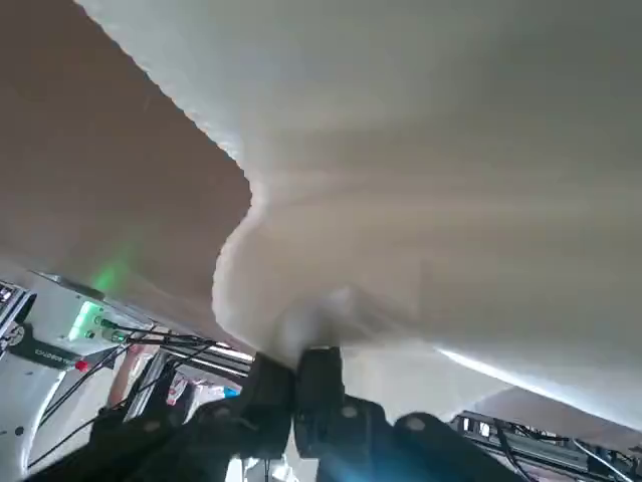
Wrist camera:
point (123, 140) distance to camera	0.200 metres
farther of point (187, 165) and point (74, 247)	Point (74, 247)
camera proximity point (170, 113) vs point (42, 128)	Point (170, 113)
